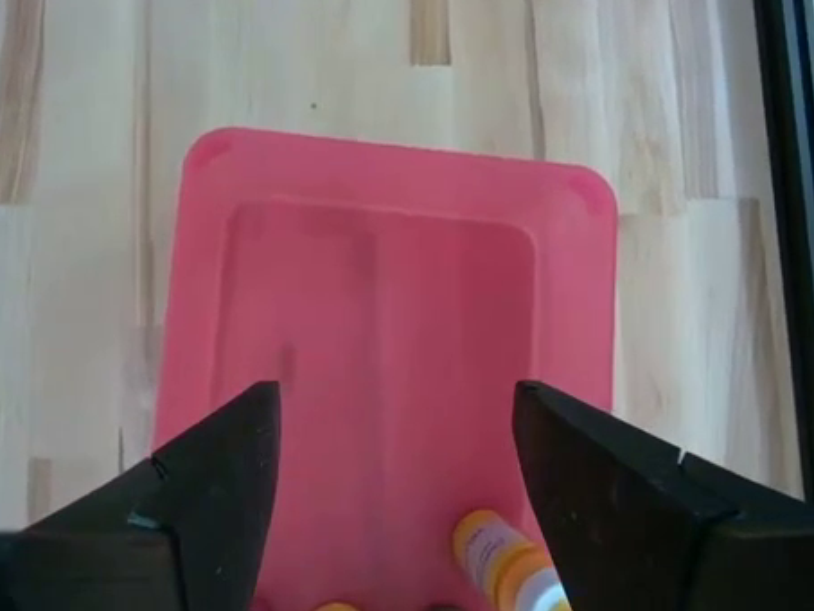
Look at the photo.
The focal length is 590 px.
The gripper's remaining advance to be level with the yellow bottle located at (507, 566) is 3 inches.
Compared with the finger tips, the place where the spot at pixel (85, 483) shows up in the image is lower.
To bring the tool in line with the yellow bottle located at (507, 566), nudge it right.
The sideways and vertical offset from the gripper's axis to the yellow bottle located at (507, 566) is 2 inches to the right and 5 inches down.
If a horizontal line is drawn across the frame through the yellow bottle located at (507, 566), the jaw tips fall above it.
